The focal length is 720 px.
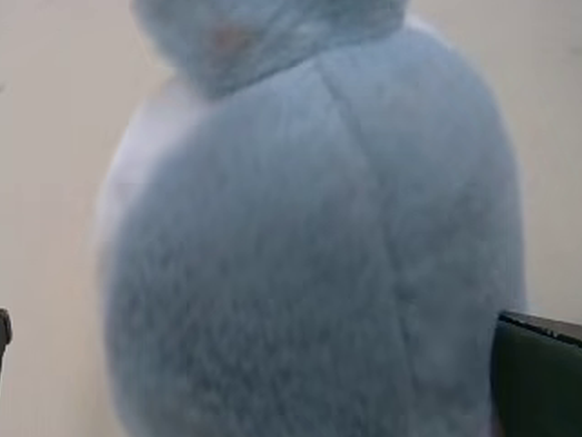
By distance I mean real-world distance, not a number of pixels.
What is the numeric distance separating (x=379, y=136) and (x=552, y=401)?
0.04 m

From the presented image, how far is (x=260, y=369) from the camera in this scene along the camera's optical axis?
0.300ft

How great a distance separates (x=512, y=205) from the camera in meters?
0.10

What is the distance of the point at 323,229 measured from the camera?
0.09 metres

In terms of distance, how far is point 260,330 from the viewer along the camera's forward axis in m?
0.09

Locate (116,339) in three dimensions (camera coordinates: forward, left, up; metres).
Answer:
(0.094, 0.024, -0.016)

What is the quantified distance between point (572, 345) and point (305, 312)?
0.03m

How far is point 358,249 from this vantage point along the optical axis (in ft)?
0.30

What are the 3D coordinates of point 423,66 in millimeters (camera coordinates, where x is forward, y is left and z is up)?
(102, -17, 20)

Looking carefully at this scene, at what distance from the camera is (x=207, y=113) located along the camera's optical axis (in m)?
0.10

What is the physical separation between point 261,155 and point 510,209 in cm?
3.6

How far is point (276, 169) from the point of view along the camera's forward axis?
9.4 cm

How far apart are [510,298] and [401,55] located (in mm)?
36

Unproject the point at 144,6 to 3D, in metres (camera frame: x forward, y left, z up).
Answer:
(0.098, 0.020, 0.029)

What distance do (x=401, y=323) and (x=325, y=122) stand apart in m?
0.03

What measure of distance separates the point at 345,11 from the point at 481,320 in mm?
44

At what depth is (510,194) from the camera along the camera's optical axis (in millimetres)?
104

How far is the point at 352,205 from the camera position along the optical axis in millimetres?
93
